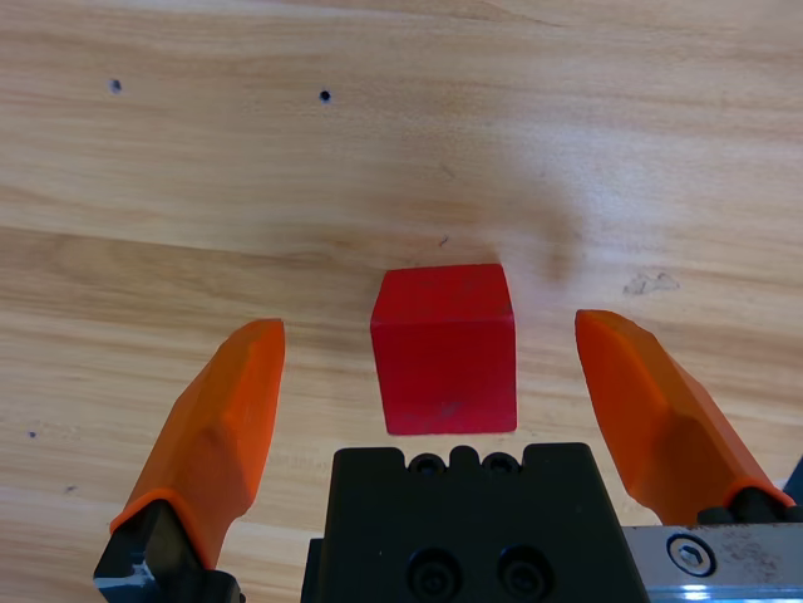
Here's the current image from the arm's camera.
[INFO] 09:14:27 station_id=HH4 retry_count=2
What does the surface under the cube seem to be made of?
Wood

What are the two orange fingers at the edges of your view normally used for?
Gripping and holding objects

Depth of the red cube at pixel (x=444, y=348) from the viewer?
13.3 cm

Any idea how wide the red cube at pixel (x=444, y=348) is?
3.8 cm

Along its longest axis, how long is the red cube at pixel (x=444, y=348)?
5.4 cm

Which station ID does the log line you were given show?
The log line shows station ID HH4.

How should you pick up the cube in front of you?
Centre it between your two fingers and close them gently on its opposite sides.

